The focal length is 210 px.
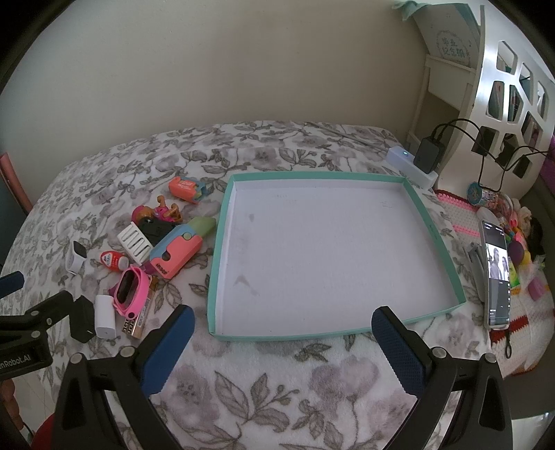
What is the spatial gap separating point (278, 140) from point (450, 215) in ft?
1.287

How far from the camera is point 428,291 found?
21.0 centimetres

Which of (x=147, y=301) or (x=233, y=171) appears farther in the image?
(x=233, y=171)

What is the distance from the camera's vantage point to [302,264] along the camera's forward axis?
9.61 inches

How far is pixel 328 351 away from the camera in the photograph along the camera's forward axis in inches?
7.02

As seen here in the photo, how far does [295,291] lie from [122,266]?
0.770 ft

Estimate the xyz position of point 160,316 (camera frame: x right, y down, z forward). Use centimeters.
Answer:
(-13.6, 10.1, 20.3)

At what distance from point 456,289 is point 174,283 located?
354mm

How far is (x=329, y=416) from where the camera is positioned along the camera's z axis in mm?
132

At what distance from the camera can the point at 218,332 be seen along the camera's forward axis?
190 millimetres

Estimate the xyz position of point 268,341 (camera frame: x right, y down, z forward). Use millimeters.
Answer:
(-9, 109, 181)

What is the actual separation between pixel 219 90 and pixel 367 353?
65.1cm

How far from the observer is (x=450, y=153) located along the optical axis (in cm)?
30.2

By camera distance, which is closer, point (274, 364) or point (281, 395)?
point (281, 395)

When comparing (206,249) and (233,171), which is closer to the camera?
(206,249)

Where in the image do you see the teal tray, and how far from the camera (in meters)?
(426, 221), 0.262 meters

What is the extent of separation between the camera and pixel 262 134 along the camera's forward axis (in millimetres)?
469

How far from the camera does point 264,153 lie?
0.394 meters
